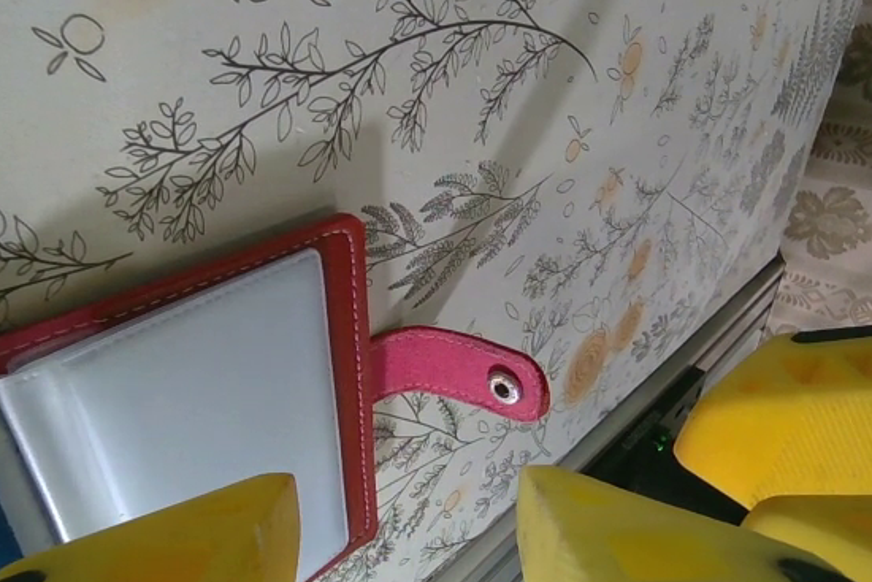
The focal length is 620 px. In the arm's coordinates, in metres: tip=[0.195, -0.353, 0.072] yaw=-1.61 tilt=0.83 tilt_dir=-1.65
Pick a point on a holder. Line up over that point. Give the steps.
Holder: pixel (202, 384)
Where the gripper would land: (231, 375)
Offset right in the image: about -0.006 m
Offset up in the image: about 0.001 m
Image right, in the arm's axes = (cos(yaw), sin(yaw)) = (cos(-1.61), sin(-1.61)) = (-0.039, -0.999)
Image up, in the arm's axes = (-sin(yaw), cos(yaw)) = (0.999, -0.039)
Move = offset right * image right + offset up * image up = -0.006 * (-0.039, -0.999) + 0.001 * (0.999, -0.039) = (0.001, 0.006) m
Goal = tip + move = (0.195, -0.353) + (0.001, 0.006) = (0.196, -0.347) m
Distance to move = sqrt(0.001^2 + 0.006^2) = 0.006 m
Lined up before the move (within 0.02 m)? 0.006 < 0.02, so yes
